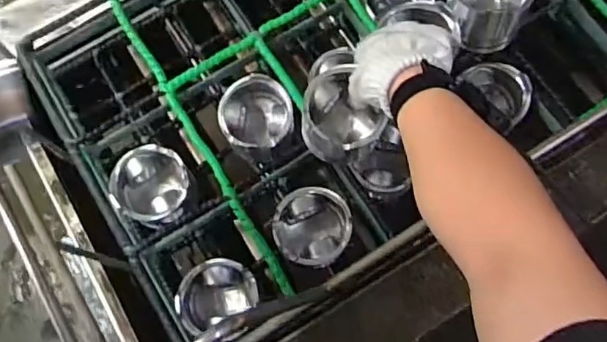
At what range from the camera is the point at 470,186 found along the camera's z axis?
1.430 feet

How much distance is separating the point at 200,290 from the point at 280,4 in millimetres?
424

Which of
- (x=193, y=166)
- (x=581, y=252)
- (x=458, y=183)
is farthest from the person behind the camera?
(x=193, y=166)

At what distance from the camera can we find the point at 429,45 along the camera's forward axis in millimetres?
556

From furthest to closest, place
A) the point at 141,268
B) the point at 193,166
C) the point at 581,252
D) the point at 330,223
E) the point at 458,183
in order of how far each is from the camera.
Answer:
1. the point at 193,166
2. the point at 330,223
3. the point at 141,268
4. the point at 458,183
5. the point at 581,252

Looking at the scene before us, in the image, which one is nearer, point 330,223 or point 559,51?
point 330,223

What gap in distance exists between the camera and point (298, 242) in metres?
0.705

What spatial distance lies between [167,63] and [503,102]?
0.467 metres

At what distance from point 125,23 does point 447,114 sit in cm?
45.6

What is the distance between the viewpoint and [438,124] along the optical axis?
0.473 metres

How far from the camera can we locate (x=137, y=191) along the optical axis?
723 mm

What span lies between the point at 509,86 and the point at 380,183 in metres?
0.224

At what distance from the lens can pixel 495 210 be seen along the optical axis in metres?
0.418

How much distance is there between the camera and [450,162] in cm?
45.3

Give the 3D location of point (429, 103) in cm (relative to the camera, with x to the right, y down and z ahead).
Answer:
(10.8, -5.8, 48.6)

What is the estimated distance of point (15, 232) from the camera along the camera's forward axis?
1.399 ft

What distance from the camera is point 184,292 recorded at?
0.655 meters

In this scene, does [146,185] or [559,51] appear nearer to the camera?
[146,185]

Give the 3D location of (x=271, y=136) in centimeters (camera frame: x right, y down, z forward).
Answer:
(-4.1, -4.3, 72.3)

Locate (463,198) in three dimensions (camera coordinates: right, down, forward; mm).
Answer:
(123, 21, 436)

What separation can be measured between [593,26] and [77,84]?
79.1 cm

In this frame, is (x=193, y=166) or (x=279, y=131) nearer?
(x=279, y=131)

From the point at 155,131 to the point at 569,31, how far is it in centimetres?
60.4
